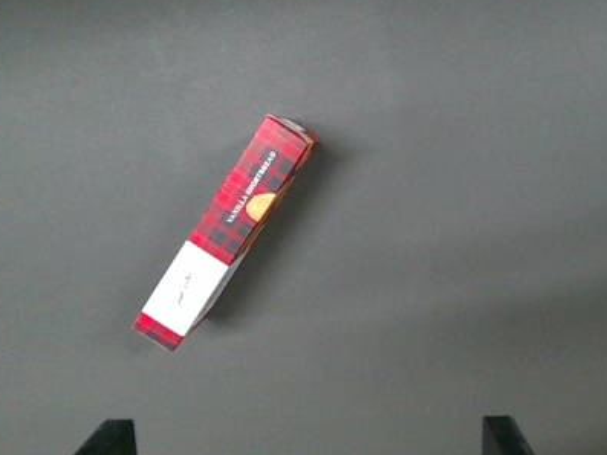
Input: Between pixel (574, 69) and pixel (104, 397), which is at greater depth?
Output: pixel (104, 397)
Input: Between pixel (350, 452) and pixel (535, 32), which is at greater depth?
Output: pixel (350, 452)
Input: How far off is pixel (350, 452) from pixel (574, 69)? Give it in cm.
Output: 42.2 centimeters
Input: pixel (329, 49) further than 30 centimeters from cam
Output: yes
